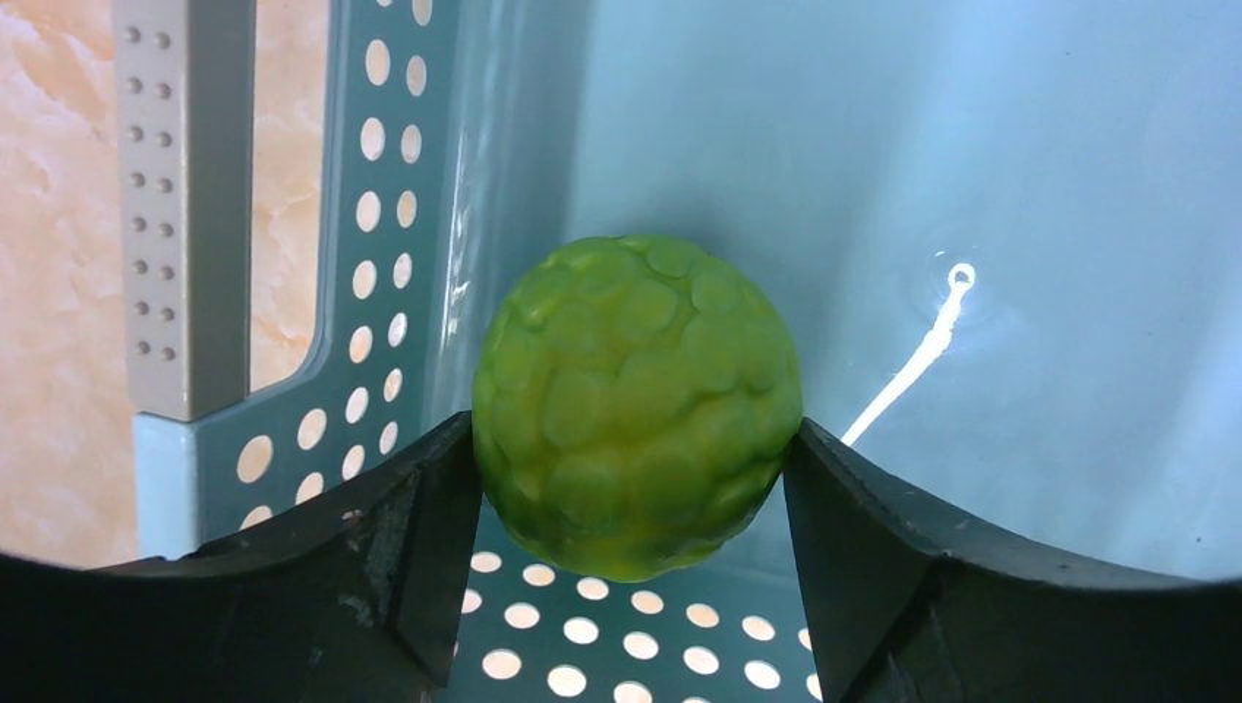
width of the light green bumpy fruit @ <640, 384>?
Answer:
around 2.5 inches
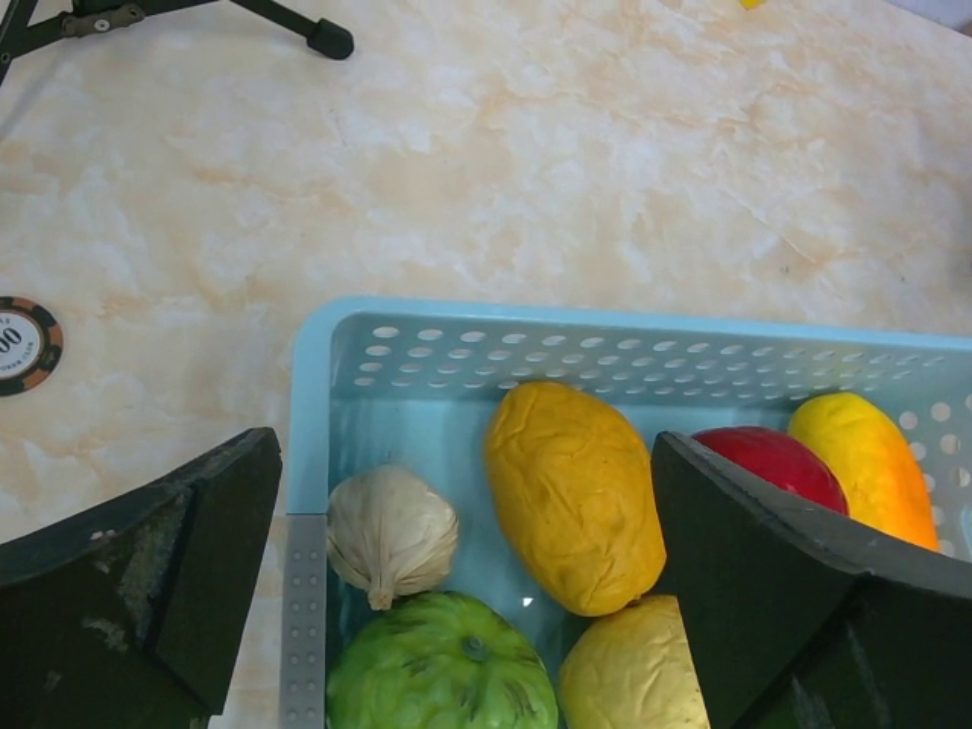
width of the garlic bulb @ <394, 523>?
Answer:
around 1.9 inches
